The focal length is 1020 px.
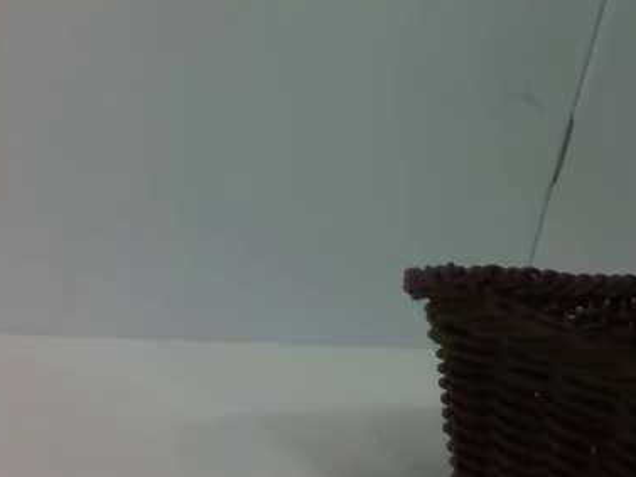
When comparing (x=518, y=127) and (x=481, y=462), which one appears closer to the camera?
(x=481, y=462)

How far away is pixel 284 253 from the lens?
0.610 m

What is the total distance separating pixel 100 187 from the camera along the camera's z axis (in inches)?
21.43

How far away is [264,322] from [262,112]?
0.439 feet

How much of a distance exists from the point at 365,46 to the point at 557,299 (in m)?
0.192

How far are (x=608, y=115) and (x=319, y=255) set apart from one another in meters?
0.216

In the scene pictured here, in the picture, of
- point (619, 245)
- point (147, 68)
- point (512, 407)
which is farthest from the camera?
point (619, 245)

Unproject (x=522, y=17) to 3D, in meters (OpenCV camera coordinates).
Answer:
(0.124, -0.134, 0.617)

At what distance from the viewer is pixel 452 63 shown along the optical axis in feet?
1.994

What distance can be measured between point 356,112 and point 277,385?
16.3 cm

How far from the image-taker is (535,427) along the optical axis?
0.379 m

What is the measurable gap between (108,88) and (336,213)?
6.32 inches

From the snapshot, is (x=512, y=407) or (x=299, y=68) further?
(x=299, y=68)

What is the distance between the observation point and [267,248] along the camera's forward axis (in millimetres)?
604

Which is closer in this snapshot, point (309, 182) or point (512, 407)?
point (512, 407)

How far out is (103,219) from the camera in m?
0.552

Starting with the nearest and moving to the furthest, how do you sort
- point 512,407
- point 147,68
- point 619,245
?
1. point 512,407
2. point 147,68
3. point 619,245

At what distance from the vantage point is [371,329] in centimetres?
66.3

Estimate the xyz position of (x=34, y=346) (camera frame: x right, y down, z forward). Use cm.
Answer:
(-15.1, 5.7, 55.3)

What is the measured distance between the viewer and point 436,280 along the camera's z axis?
412 mm

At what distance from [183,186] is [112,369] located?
10.5 centimetres

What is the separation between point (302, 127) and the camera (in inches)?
22.91

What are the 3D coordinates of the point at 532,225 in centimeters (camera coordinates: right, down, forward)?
(14.2, -0.9, 68.2)
